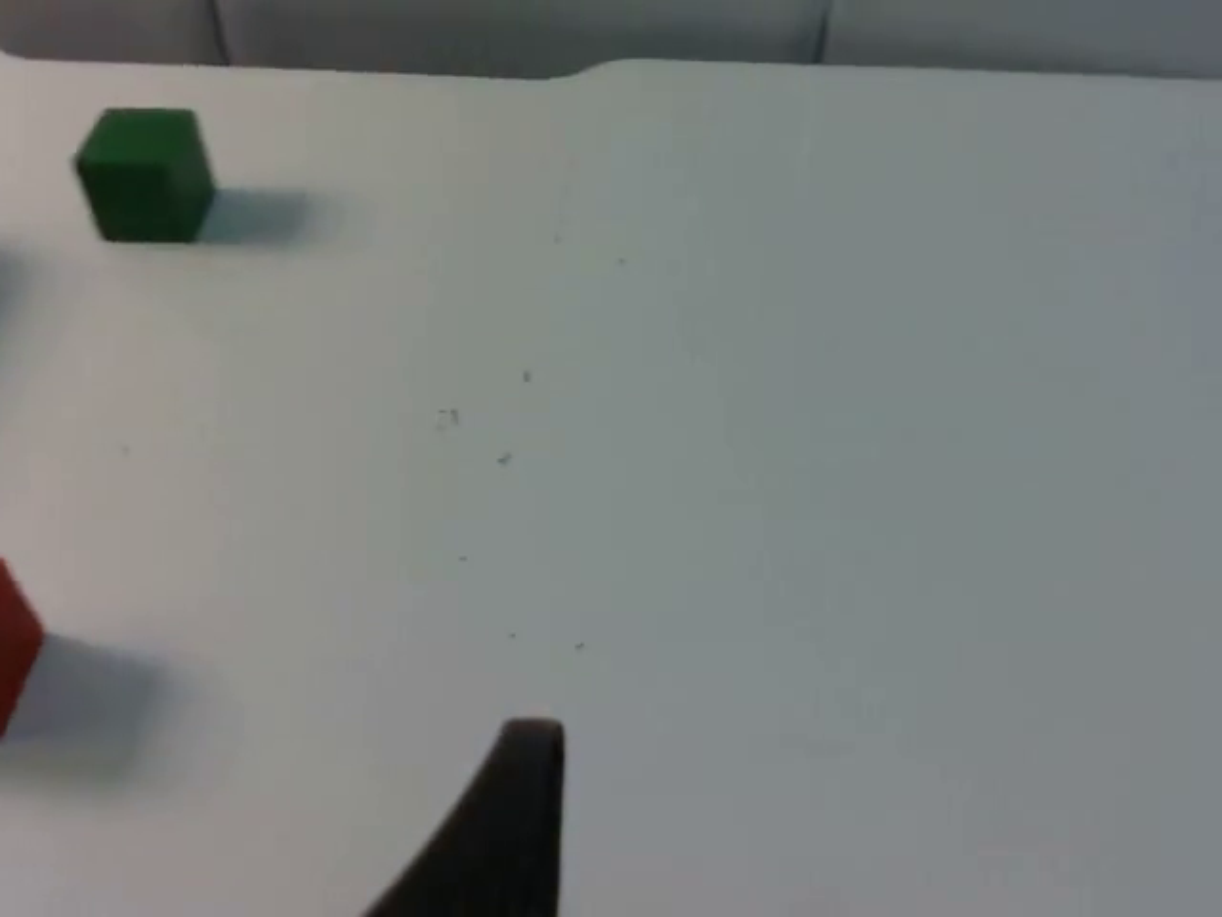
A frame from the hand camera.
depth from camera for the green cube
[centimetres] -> 60.4cm.
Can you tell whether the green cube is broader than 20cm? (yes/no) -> No.
